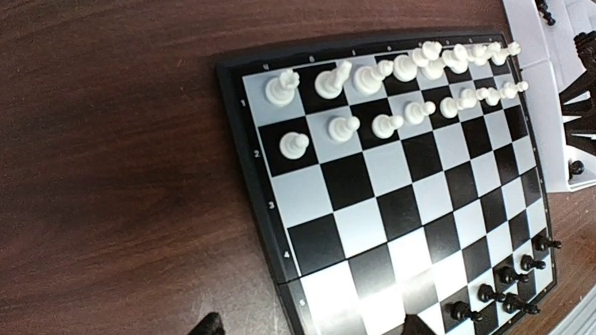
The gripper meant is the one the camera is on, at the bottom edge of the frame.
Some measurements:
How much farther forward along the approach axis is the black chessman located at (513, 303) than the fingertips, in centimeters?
10.9
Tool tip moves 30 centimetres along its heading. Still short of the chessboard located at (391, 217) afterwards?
No.
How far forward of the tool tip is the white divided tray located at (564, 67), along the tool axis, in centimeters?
29.9
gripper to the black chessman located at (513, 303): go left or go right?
right
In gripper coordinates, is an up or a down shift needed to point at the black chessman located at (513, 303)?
down
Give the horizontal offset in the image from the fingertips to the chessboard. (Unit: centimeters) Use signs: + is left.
-5.3
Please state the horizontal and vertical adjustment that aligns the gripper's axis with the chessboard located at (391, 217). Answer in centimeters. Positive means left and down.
-5.3, 4.2
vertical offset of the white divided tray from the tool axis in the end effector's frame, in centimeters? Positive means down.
-5.3
